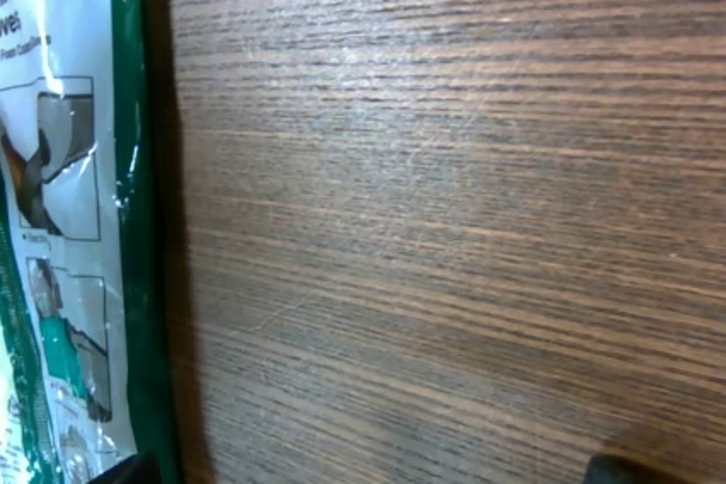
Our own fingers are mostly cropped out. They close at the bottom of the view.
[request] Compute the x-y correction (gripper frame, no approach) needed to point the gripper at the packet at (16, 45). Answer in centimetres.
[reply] The gripper should go 9.1 centimetres left and 6.8 centimetres up.
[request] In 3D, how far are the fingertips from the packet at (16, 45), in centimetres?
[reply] 13.8 centimetres in a straight line.
